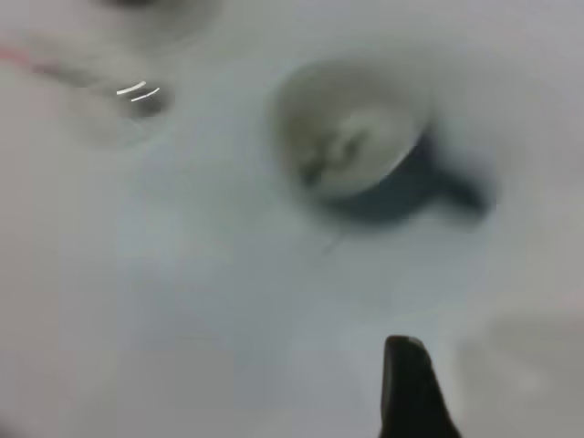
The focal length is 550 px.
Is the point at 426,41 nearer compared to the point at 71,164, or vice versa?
the point at 426,41

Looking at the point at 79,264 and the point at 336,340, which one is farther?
the point at 79,264

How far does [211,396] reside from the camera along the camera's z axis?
0.349 meters

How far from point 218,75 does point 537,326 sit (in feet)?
0.836

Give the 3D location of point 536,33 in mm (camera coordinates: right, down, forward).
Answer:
(148, -113, 333)

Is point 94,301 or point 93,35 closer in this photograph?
point 94,301

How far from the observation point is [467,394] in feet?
1.004

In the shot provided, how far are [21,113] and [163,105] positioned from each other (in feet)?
0.395

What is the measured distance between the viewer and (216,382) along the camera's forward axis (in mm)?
350

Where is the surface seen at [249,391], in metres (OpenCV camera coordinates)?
(-0.023, 0.104, 0.343)

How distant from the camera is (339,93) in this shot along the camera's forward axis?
35.8 centimetres

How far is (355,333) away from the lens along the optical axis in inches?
12.95

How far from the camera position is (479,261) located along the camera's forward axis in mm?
316

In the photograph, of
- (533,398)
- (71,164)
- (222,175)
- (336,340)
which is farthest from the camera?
(71,164)

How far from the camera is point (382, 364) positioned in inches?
12.67

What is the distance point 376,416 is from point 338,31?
0.794ft

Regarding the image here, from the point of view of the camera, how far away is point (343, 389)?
0.326 meters

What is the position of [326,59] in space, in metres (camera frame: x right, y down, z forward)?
(0.026, -0.108, 0.365)

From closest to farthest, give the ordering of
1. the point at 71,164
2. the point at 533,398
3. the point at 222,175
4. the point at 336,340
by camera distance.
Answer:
the point at 533,398, the point at 336,340, the point at 222,175, the point at 71,164

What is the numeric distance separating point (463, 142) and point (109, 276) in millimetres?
246

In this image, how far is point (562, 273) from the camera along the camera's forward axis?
30.3 cm

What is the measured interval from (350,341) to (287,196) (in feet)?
0.323

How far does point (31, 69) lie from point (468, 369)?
37.8 centimetres
